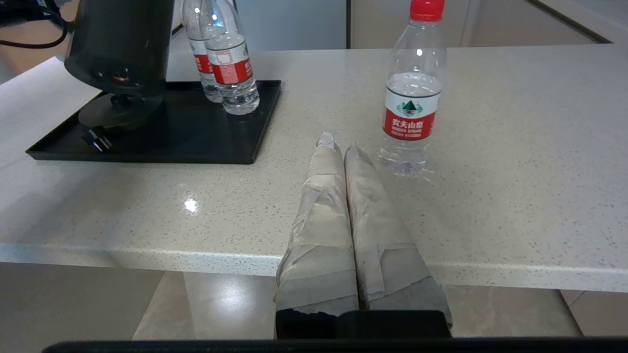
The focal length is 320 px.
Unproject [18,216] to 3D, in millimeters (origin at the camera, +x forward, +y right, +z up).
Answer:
(393, -375, -47)

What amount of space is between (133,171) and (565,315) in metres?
1.413

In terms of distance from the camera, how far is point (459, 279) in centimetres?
33.2

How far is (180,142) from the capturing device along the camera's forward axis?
0.492 m

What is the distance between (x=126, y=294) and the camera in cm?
111.1

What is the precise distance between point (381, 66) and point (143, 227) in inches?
20.92

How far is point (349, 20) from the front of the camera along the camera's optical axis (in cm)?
166.9

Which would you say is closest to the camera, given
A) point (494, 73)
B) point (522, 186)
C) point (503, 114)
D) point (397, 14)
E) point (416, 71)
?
point (416, 71)

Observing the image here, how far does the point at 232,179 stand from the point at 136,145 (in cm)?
18.4

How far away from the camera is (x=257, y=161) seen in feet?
1.492

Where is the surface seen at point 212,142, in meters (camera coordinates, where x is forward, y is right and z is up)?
(0.487, -0.159, 0.057)

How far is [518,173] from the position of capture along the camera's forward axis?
1.352 feet

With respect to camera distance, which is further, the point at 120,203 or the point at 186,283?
the point at 186,283

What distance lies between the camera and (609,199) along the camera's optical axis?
37.3 cm

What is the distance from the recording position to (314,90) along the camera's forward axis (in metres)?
0.601

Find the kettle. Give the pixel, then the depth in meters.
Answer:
(123, 44), 0.456 meters

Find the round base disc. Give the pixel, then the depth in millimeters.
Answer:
(118, 110), 541 millimeters

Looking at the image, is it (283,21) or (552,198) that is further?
(283,21)

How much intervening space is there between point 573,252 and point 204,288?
3.968 feet

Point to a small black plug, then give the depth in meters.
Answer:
(98,139), 0.479 meters
